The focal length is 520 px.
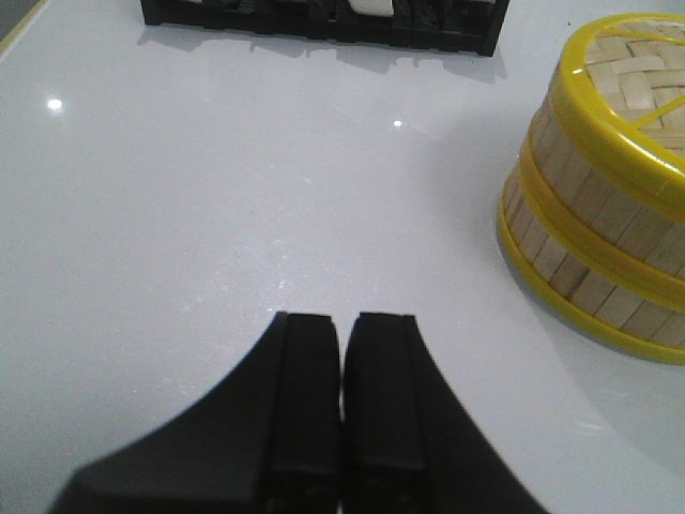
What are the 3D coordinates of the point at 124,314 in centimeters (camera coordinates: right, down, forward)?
(-14.6, 5.4, 35.1)

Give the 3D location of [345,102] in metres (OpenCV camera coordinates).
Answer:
(0.002, -0.134, 0.537)

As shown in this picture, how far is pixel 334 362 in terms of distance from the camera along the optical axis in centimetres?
9.5

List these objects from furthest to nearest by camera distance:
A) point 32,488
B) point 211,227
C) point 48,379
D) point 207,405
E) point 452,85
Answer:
point 452,85 > point 211,227 > point 48,379 > point 32,488 > point 207,405

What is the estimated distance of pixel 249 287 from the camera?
1.227 ft

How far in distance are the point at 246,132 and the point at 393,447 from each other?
44.6 centimetres

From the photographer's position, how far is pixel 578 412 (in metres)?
0.333

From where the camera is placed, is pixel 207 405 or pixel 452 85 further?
pixel 452 85

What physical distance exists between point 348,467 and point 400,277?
0.320 m

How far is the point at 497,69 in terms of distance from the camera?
60.3 centimetres

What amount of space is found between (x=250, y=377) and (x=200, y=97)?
1.569 feet

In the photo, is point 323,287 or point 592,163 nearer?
point 592,163

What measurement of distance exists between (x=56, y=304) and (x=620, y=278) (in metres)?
0.365

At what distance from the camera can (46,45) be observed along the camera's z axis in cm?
56.0

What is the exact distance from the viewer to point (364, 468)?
0.234 ft

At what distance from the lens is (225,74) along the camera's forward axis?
552mm

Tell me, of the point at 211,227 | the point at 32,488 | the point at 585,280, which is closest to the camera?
the point at 32,488

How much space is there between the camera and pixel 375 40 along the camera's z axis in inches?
24.06

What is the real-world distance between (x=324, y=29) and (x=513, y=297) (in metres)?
0.384

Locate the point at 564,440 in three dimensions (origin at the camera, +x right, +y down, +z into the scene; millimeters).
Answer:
(134, 125, 320)

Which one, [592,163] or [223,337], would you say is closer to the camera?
[592,163]

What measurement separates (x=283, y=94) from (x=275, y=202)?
0.513 feet

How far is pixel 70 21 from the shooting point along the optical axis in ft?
1.950
